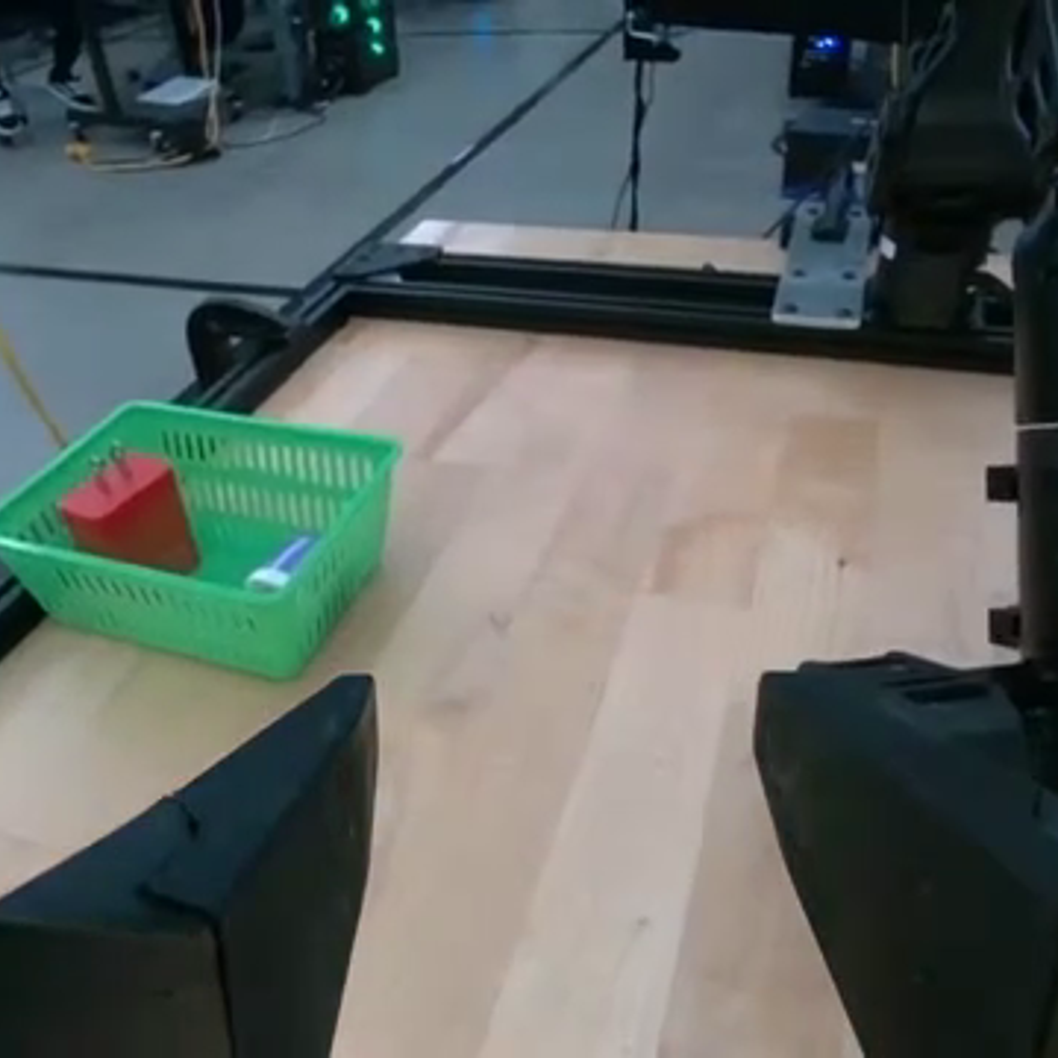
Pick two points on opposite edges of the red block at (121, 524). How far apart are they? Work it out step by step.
True span ≈ 4.8 cm
Edge pixels: (74, 538), (184, 506)
Span in pixels = sqrt((184 - 74)^2 + (538 - 506)^2) = 115 px
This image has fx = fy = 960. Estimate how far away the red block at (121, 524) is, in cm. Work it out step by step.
Depth = focal length * true span / span in pixels = 960 * 4.8 / 115 = 40.1 cm
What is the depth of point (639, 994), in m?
0.279
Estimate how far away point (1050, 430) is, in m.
0.232
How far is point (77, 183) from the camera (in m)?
3.848
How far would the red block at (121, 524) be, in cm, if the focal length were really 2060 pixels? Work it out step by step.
Depth = focal length * true span / span in pixels = 2060 * 4.8 / 115 = 86.0 cm
